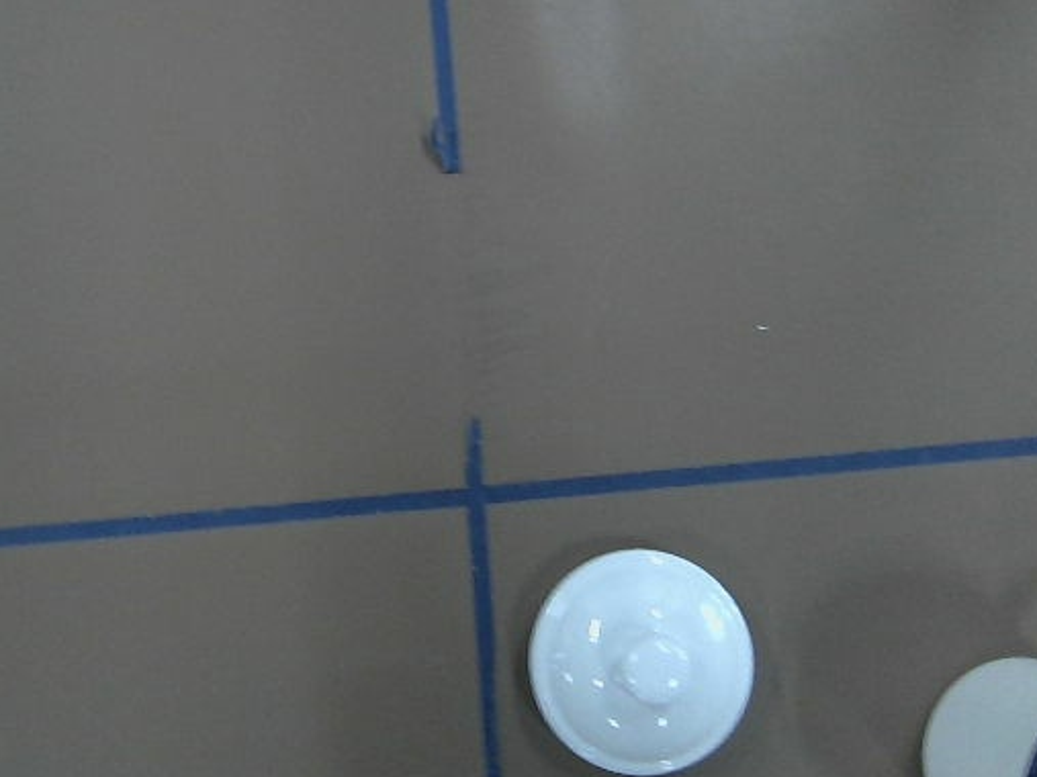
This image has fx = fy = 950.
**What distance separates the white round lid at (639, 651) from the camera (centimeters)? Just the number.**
45.3

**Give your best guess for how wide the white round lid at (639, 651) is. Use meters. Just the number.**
0.108

